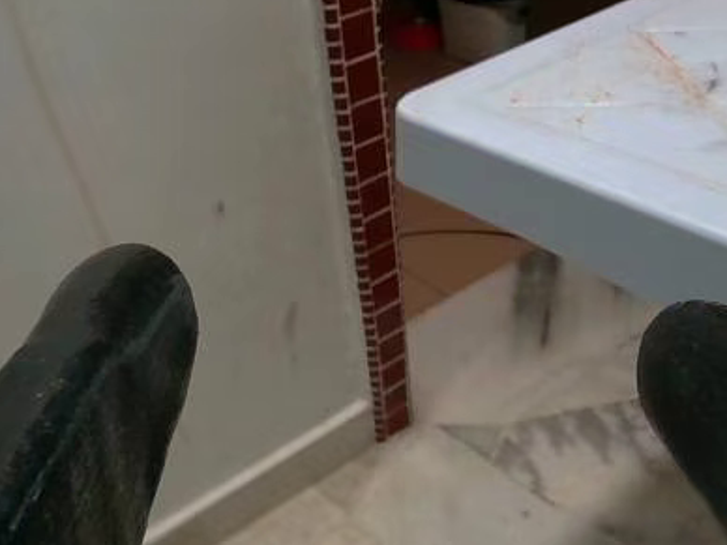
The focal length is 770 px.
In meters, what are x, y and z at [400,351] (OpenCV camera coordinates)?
(0.051, 0.110, 1.069)

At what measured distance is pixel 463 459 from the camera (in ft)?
3.585

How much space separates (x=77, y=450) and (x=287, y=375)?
0.933 m

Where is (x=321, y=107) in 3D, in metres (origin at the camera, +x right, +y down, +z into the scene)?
(-0.048, -0.187, 0.864)

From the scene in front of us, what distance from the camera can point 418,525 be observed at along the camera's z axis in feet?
3.328

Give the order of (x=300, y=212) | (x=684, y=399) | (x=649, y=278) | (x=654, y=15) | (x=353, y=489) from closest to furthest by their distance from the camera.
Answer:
(x=684, y=399) → (x=649, y=278) → (x=654, y=15) → (x=300, y=212) → (x=353, y=489)

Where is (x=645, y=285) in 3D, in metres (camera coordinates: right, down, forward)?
(0.117, 0.005, 0.313)

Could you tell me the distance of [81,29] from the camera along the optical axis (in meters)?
0.683

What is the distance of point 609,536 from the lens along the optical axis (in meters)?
0.967

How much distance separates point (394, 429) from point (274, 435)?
20.1cm

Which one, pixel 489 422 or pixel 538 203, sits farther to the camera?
pixel 489 422

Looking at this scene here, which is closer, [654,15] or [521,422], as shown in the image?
[654,15]

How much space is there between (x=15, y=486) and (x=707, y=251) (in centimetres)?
27.6

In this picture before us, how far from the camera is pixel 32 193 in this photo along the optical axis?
714 mm

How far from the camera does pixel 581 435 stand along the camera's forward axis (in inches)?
43.50

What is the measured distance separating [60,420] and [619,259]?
0.943 feet

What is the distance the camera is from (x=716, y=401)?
0.088m

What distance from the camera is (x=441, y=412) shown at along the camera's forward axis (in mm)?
1171

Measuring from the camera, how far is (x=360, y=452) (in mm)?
1113

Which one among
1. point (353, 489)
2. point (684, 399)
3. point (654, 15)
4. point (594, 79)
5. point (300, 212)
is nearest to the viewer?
point (684, 399)

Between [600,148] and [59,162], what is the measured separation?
54.5 centimetres

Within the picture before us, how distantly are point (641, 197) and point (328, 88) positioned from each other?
1.944 feet

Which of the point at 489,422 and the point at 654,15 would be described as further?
the point at 489,422
